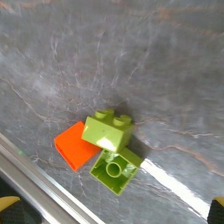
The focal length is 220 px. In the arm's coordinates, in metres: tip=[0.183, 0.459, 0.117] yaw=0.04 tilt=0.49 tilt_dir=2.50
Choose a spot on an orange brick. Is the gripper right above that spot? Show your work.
Orange brick: at (73, 146)
Spot straight below the gripper: (158, 150)
Offset right in the image ~ -0.065 m
Offset up in the image ~ 0.004 m
Image right, in the arm's axes = (cos(yaw), sin(yaw)) = (cos(0.04), sin(0.04)) = (0.999, 0.040)
Image up, in the arm's axes = (-sin(yaw), cos(yaw)) = (-0.040, 0.999)
Move = offset right * image right + offset up * image up = -0.065 * (0.999, 0.040) + 0.004 * (-0.040, 0.999) = (-0.065, 0.001) m
Goal = tip + move = (0.183, 0.459) + (-0.065, 0.001) = (0.118, 0.460) m
Length of the move = sqrt((-0.065)**2 + 0.001**2) = 0.065 m
Lined up (within 0.02 m)? 0.065 >= 0.02, so no
